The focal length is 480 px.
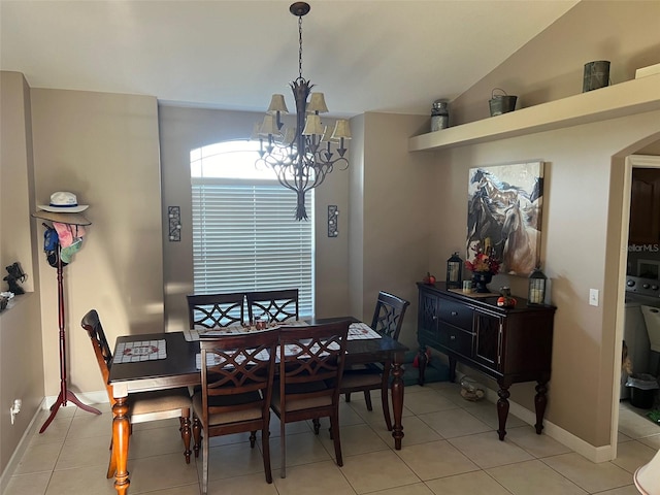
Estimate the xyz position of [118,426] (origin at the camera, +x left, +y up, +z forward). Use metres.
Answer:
(1.23, -1.04, 2.79)

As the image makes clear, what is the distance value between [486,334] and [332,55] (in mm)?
2459

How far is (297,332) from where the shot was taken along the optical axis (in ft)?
9.52

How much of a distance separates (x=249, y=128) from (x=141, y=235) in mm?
1453

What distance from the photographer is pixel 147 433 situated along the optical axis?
12.1 feet

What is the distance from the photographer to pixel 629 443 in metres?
3.54

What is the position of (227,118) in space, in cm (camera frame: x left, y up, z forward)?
(99, 124, 462)

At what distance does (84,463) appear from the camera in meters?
3.25

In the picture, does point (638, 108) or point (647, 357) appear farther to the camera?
point (647, 357)

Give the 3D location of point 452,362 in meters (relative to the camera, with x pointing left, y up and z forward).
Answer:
(-1.20, -1.12, 4.71)

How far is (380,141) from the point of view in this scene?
478 centimetres

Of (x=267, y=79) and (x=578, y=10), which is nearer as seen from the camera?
(x=578, y=10)

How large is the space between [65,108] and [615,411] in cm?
470

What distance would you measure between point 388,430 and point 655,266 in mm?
2978

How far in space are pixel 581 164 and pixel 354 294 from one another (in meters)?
2.53

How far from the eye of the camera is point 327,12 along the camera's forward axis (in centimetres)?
321

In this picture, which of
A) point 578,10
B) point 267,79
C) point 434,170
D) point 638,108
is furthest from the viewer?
point 434,170

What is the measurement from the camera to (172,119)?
4.45 metres

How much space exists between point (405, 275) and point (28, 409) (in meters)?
3.46

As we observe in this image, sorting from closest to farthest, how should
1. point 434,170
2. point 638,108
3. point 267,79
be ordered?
point 638,108 → point 267,79 → point 434,170

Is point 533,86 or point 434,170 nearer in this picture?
point 533,86

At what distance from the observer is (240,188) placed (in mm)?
4801

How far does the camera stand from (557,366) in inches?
140
